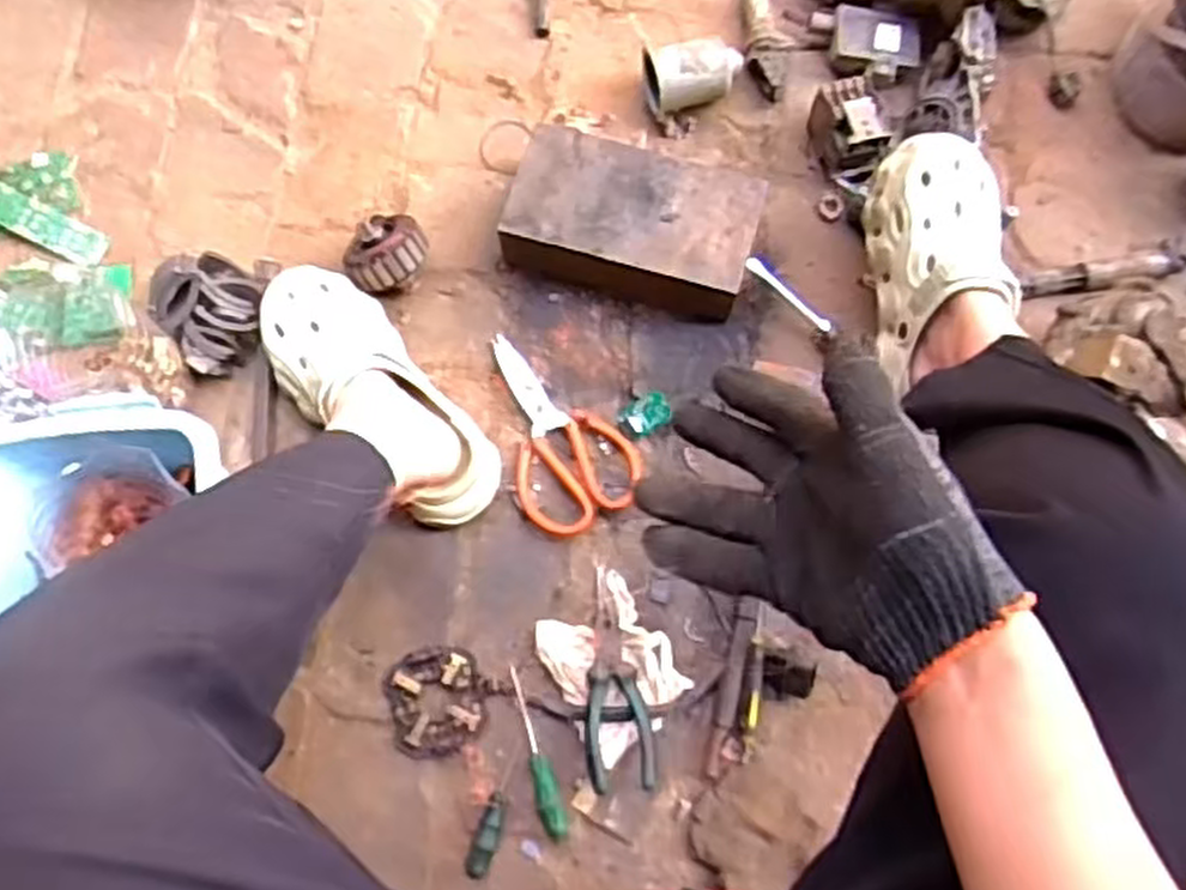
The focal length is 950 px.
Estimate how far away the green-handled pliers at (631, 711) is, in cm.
78.9
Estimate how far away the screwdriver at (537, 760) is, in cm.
78.8
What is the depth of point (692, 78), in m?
0.863
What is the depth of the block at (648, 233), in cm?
86.5
